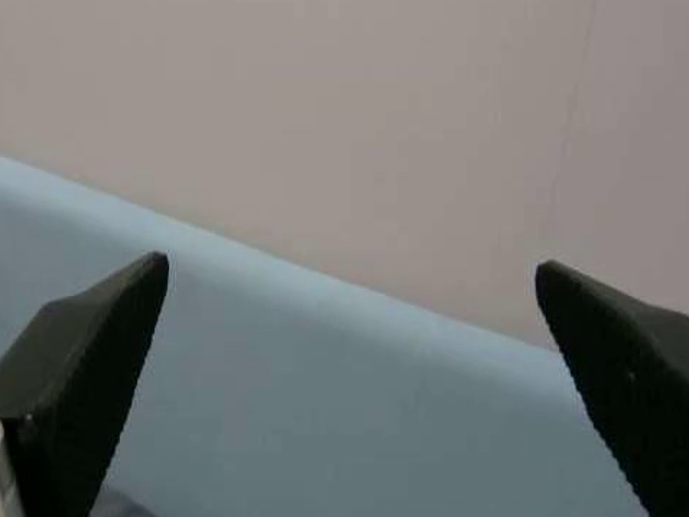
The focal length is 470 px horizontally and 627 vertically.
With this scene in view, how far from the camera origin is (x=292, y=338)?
2.336ft

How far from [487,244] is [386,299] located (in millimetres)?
184

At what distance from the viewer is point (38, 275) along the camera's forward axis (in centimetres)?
81.7

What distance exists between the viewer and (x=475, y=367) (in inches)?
25.87

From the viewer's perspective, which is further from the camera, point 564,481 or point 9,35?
point 9,35

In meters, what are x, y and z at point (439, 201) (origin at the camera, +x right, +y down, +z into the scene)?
(0.152, -0.069, 0.777)

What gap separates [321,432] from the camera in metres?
0.713

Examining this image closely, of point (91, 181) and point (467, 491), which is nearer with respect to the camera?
point (467, 491)

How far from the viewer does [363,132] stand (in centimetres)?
79.1

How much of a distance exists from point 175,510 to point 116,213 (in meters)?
0.403

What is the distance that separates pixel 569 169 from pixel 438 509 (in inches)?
16.74

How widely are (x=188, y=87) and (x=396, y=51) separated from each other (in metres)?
0.380

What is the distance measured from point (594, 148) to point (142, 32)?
785mm

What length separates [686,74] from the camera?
2.249ft

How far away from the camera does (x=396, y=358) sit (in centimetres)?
67.8

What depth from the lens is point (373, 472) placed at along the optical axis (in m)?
0.696

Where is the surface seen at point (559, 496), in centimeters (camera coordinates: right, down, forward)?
(28.6, 23.8, 63.9)

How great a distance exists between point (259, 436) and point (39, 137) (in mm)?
676

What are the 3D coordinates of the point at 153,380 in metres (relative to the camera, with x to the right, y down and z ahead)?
(-0.327, 0.156, 0.776)

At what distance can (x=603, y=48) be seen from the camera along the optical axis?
2.306 feet
